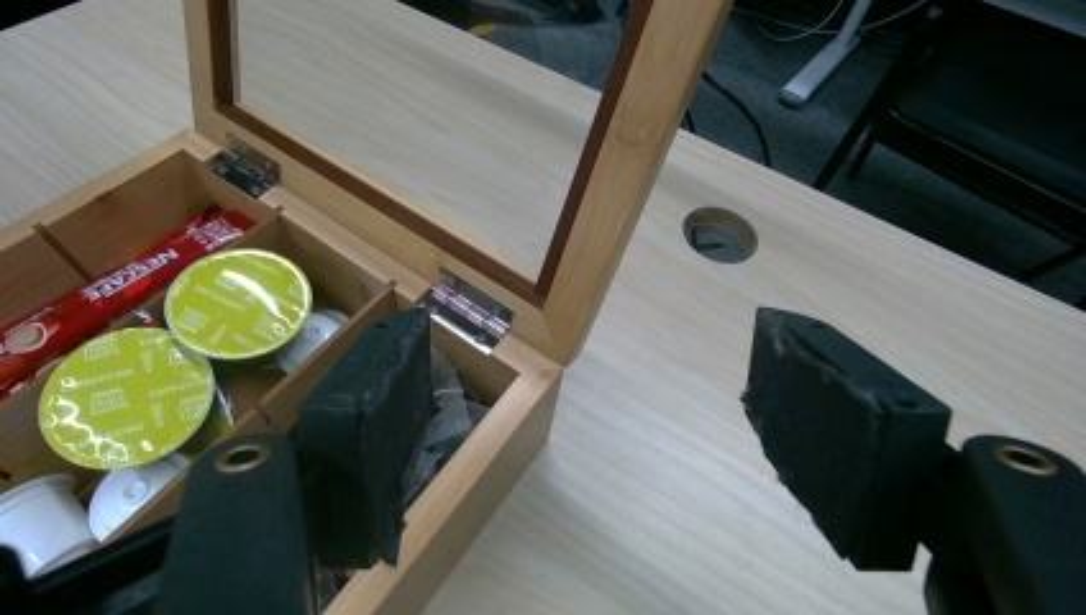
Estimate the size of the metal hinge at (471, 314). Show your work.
True size ≈ 3.7 cm
Edge pixels: (430, 287), (503, 335)
Apparent size = √((503 − 430)² + (335 − 287)²) = 87 px
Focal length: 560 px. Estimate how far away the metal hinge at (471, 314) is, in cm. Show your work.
Depth = focal length × true size ÷ apparent size = 560 × 3.7 ÷ 87 = 23.8 cm
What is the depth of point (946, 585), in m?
0.060
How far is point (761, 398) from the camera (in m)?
0.086
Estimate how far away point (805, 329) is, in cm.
8.2
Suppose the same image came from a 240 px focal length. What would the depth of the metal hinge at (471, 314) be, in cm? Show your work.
Depth = focal length × true size ÷ apparent size = 240 × 3.7 ÷ 87 = 10.2 cm
